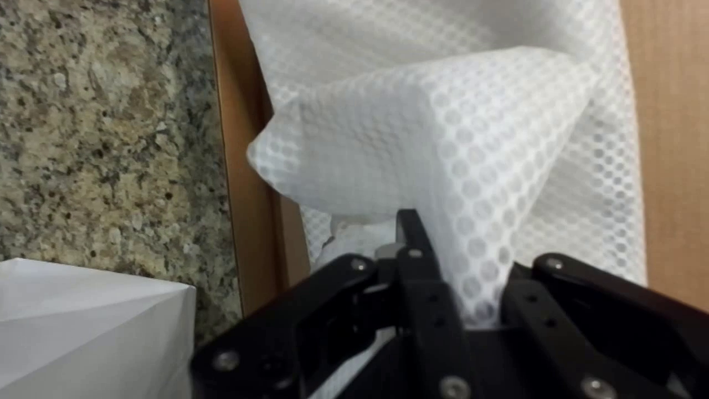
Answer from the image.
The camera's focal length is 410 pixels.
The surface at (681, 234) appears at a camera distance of 23 cm.
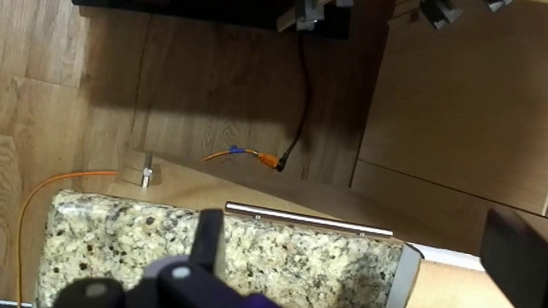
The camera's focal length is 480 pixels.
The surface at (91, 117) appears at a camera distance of 124 cm.
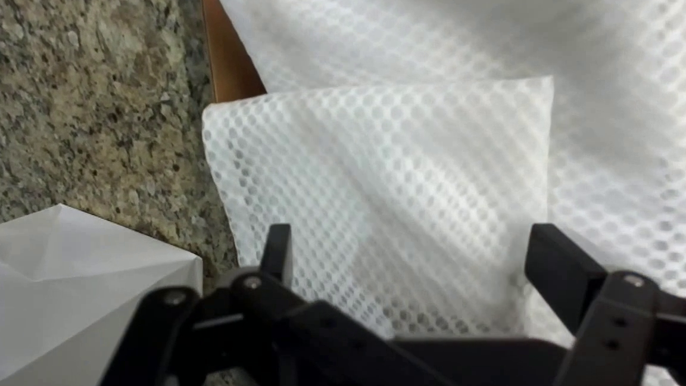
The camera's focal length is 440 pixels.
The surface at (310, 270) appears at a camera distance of 21 cm.
